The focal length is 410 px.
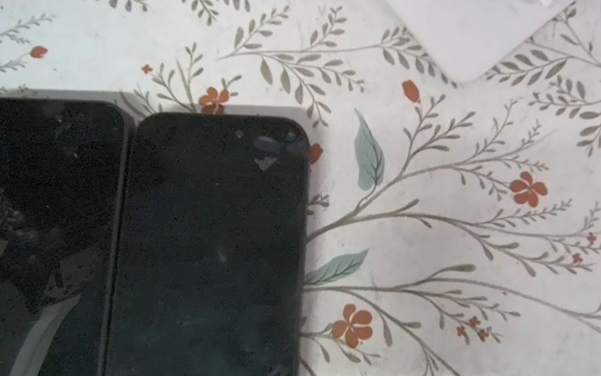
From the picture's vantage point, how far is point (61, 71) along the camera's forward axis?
0.20 m

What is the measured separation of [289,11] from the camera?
0.19 metres

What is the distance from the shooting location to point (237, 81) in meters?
0.19

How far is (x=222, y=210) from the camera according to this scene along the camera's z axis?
6.58 inches

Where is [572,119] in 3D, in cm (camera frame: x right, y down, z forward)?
(11.8, -2.8, 16.5)

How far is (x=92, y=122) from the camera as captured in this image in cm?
18.3

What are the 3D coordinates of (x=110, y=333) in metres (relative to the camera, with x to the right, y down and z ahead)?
(-0.069, 0.051, 0.164)

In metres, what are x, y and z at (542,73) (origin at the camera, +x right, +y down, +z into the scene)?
(0.107, -0.047, 0.171)

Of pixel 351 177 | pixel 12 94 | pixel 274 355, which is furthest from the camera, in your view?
pixel 12 94

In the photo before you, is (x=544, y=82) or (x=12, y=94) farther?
(x=12, y=94)

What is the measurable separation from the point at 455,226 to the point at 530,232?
1.24 inches

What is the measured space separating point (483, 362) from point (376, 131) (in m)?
0.10

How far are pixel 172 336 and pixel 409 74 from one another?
13.8 cm

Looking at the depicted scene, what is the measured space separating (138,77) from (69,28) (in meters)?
0.04

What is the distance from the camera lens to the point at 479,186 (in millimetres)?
165

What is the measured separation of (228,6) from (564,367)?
7.98 inches

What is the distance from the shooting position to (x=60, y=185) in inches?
7.05

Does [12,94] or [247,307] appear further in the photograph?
[12,94]

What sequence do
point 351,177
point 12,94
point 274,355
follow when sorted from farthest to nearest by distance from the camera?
point 12,94 > point 351,177 > point 274,355

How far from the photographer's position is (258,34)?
0.635ft

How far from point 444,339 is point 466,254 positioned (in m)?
0.03

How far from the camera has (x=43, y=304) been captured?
170 millimetres

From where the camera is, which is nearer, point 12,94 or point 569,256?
point 569,256
